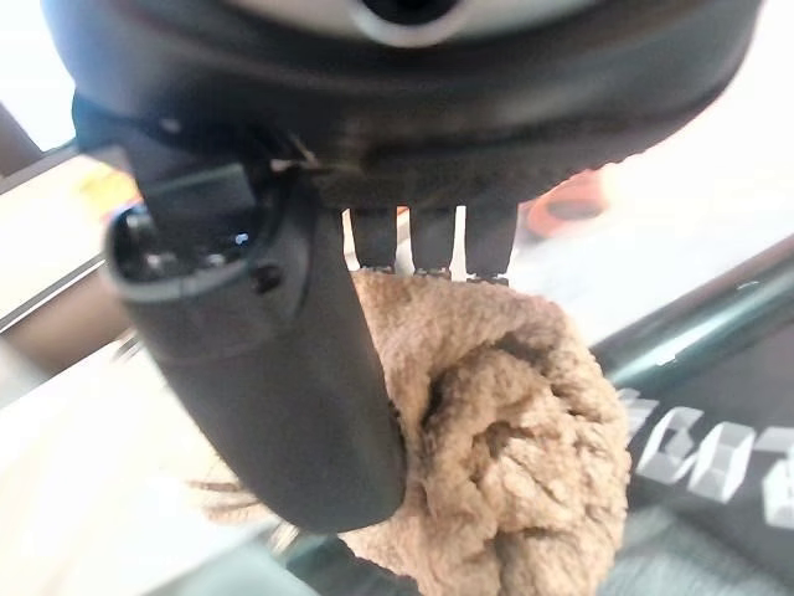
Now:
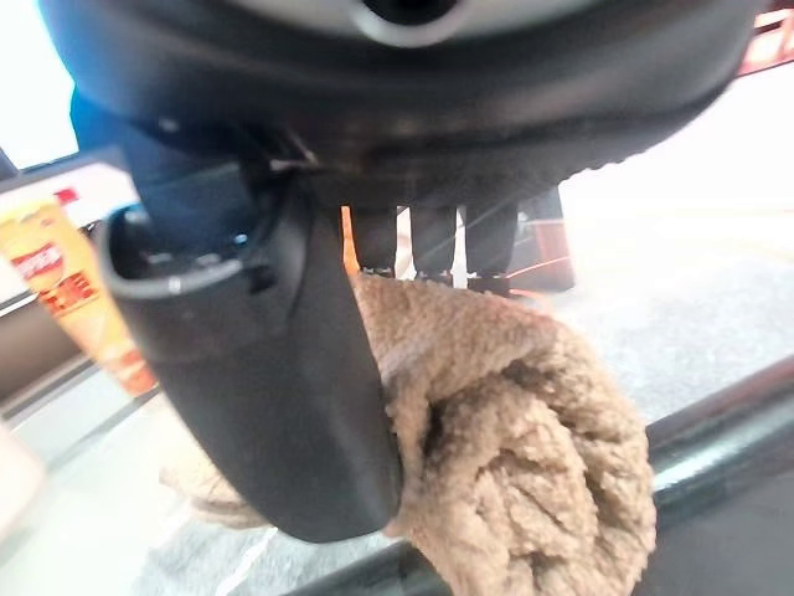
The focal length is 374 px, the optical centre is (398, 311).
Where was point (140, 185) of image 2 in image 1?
on the gripper
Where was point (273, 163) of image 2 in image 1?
on the gripper
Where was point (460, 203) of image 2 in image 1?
on the gripper
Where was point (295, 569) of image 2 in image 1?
hidden
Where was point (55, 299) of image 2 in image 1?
hidden
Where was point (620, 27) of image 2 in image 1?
on the gripper
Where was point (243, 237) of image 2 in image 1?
on the gripper
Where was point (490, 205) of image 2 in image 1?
on the gripper
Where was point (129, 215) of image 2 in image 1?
on the gripper
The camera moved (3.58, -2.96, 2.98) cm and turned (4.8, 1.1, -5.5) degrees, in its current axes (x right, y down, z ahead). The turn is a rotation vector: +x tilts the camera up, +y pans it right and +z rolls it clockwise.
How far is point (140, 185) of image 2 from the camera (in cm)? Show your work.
Same point in image 1: it moves with the camera, so can't triangulate
Depth ≈ 5.0 cm
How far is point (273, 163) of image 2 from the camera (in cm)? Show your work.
Same point in image 1: it moves with the camera, so can't triangulate
Depth ≈ 5.6 cm
